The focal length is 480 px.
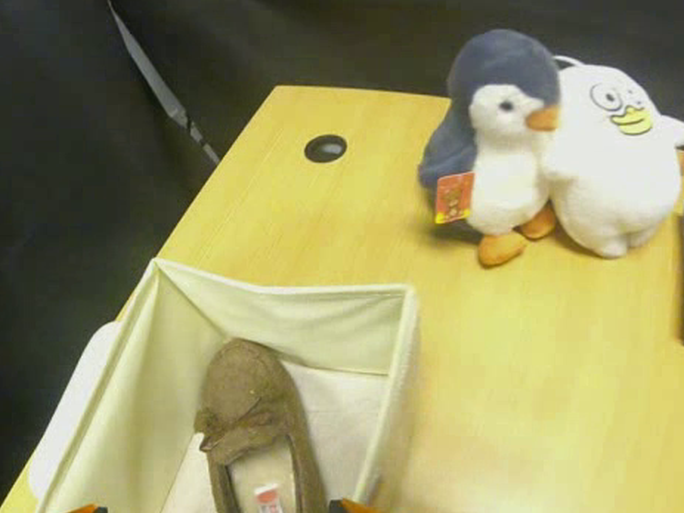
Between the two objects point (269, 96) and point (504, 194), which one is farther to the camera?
point (269, 96)

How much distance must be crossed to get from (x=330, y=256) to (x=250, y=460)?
256 millimetres

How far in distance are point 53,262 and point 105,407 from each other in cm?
62.7

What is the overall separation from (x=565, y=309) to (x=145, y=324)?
37.1 cm

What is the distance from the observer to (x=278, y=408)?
375 mm

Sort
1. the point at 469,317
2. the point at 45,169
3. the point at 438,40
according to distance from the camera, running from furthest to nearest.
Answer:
1. the point at 45,169
2. the point at 438,40
3. the point at 469,317

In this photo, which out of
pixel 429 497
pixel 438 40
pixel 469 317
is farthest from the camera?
pixel 438 40

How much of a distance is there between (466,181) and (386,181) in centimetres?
17.9

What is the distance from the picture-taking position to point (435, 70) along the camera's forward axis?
2.099ft

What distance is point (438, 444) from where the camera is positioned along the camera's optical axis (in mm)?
372

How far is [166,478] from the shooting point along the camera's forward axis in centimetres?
35.7

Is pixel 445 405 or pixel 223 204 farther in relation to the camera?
pixel 223 204

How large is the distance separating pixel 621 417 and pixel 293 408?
0.295 m

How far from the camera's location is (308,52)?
711 millimetres

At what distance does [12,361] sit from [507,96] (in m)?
0.910

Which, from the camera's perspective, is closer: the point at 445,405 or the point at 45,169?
the point at 445,405

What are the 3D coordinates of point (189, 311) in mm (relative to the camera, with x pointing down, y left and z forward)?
(49, 120, 368)

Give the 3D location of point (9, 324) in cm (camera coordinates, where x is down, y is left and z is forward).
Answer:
(12.7, 59.4, 71.8)

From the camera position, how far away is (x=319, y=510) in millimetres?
328

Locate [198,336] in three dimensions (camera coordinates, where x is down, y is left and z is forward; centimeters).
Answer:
(7.5, 11.8, 38.4)

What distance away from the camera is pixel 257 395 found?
0.380 m

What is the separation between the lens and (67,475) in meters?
0.248

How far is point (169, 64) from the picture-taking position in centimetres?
86.3
